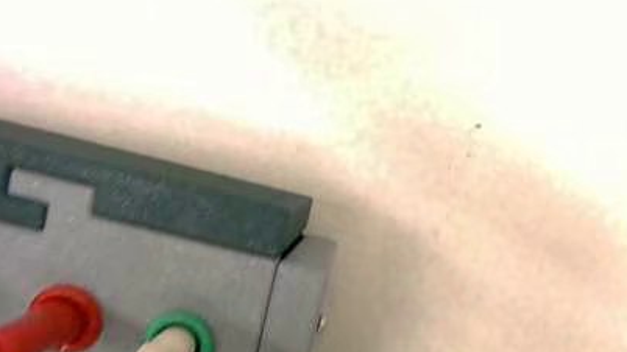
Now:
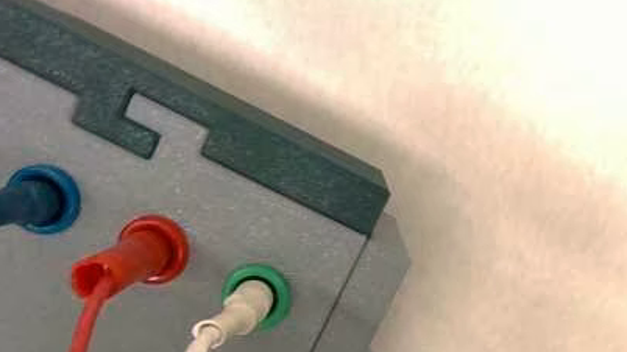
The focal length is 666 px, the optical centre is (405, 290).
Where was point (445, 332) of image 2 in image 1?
out of view
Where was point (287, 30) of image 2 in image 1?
hidden
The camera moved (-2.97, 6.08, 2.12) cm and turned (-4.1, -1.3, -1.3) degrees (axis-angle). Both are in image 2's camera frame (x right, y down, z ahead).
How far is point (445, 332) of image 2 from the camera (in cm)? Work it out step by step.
Same point in image 1: out of view, so can't triangulate
Depth ~ 22.1 cm
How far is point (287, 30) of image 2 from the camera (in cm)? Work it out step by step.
Same point in image 1: hidden, so can't triangulate
Depth ~ 19.5 cm
